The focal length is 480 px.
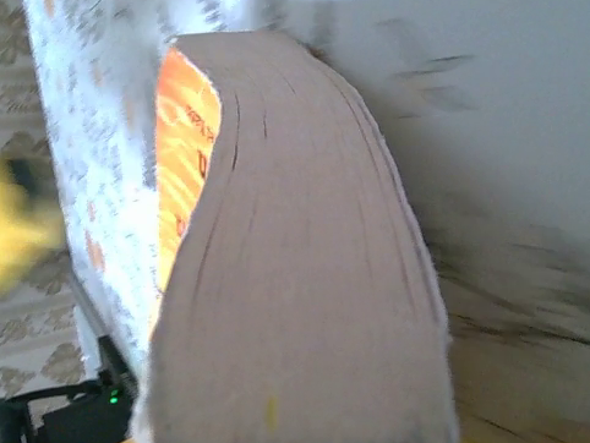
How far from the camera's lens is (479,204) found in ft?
0.251

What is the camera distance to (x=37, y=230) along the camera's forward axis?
5.77 inches

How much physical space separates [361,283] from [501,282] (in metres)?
0.027

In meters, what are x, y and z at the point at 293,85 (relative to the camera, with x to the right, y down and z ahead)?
(0.000, -0.025, 0.090)

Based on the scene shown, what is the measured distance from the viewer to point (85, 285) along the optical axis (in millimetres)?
495

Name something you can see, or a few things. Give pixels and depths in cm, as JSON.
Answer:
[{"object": "pale page block", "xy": [295, 317], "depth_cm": 5.9}]

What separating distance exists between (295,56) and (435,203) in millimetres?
41

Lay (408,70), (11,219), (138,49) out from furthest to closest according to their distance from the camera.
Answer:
(138,49) > (11,219) > (408,70)

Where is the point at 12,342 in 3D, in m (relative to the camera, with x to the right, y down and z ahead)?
(-0.364, 0.155, 0.599)

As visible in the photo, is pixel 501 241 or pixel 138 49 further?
pixel 138 49

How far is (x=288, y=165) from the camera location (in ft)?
0.248

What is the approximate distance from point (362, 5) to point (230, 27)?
5.4cm

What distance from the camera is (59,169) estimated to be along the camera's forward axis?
48.0 centimetres

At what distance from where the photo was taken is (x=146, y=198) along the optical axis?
9.31 inches

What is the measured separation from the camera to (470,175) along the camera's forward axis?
77 millimetres

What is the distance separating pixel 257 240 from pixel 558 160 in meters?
0.042

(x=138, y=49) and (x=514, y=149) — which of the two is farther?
(x=138, y=49)

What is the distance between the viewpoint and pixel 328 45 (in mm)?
100
